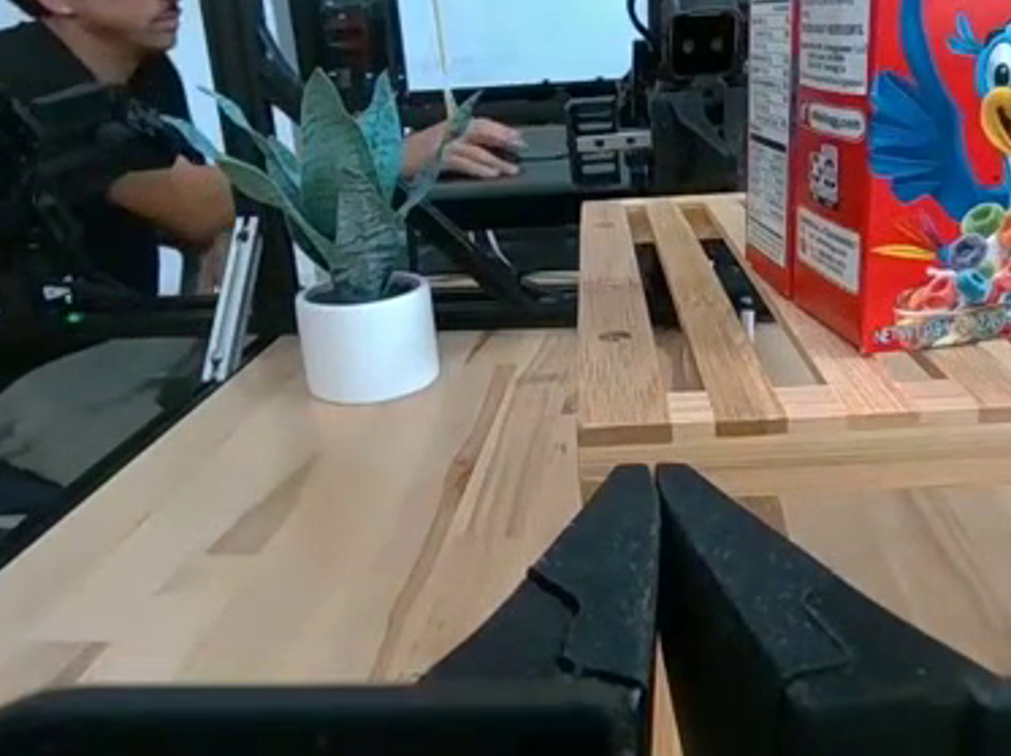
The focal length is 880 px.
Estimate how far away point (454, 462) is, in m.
0.542
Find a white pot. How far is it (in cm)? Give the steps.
Pixel: (372, 350)
Endpoints: (303, 350), (434, 332)
Apparent size = sqrt((434 - 303)^2 + (350 - 332)^2) = 132 px
Physical size: about 9.5 cm
Depth = focal length * physical size / apparent size = 880 * 9.5 / 132 = 63.3 cm
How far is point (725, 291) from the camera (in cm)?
26.4
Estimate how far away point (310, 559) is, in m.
0.445
